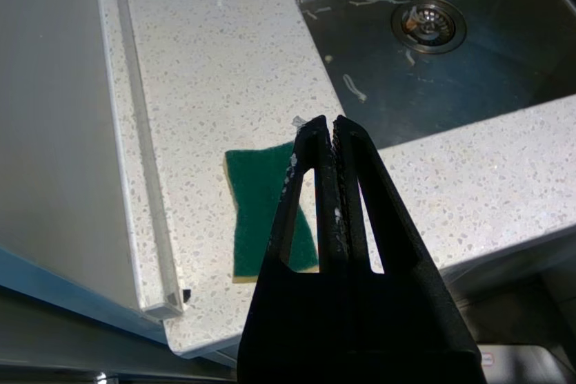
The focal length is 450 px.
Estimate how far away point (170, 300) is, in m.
0.277
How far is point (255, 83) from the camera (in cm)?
39.6
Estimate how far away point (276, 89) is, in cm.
39.3
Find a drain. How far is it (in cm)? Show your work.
Location: (428, 22)
Edge pixels: (392, 25), (465, 25)
Size in the image = 465 - 392 = 73 px
True size ≈ 11.8 cm
Depth = focal length × true size / size in the image = 450 × 11.8 / 73 = 72.7 cm
